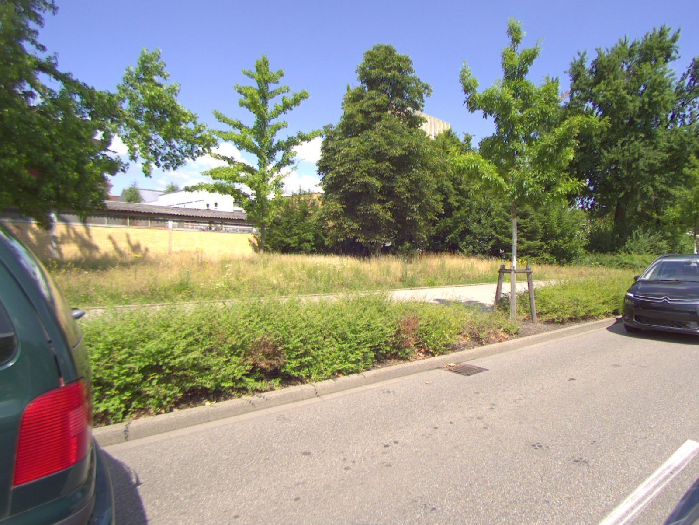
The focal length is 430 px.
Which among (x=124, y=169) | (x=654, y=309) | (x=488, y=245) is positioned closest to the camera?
(x=654, y=309)

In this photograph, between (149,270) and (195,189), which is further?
(195,189)

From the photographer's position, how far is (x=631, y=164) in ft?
102

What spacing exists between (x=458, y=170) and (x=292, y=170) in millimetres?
9626

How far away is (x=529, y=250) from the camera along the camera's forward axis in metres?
28.4

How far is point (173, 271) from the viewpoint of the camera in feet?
41.5

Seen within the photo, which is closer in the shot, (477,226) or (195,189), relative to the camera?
(195,189)

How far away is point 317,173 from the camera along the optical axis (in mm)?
23921

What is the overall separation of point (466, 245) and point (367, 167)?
45.8 ft

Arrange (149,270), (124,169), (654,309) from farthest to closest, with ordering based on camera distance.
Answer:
(124,169)
(149,270)
(654,309)

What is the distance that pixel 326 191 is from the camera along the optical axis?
2256 cm

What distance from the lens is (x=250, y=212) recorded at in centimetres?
1651

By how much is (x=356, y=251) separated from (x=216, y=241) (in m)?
8.59

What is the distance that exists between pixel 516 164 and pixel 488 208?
81.8 ft

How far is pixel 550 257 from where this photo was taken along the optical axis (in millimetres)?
27956

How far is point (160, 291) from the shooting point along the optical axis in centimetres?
1070

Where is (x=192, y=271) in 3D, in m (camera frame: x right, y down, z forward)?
(-4.61, 0.26, 12.94)

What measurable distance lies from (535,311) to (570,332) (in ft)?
2.60

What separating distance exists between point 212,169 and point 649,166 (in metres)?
29.8

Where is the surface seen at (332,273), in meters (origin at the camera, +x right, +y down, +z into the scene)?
(-0.54, 0.35, 14.25)

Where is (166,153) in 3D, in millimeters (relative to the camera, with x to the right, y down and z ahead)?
(-6029, -3458, 14561)

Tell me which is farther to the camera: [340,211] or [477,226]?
[477,226]

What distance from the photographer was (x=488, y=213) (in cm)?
3284
